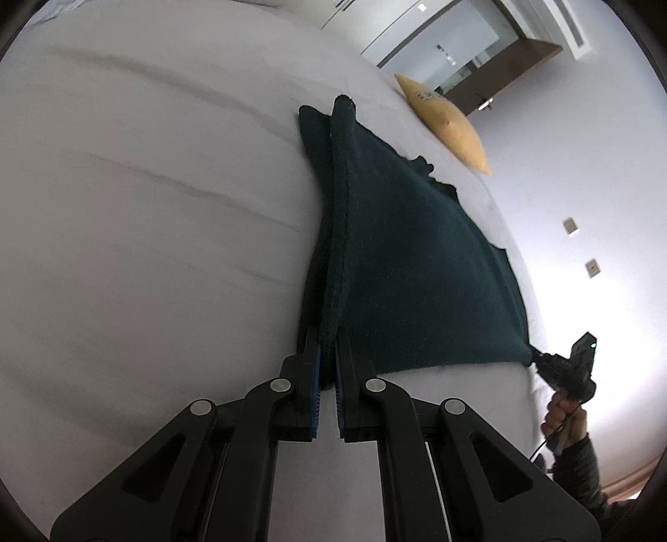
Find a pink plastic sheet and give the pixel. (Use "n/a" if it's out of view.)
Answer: n/a
Guess how far the white bed sheet located at <146, 209> is from the lens. Give it in cm. (Use "n/a" if it's out of view.)
Answer: 10.2
Checking: how far is the spot at pixel <367, 309> from my camera right now, in cm?
Answer: 15.9
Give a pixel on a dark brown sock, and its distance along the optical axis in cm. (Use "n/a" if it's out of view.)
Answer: n/a
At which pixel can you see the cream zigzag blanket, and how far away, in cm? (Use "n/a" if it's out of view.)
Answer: n/a
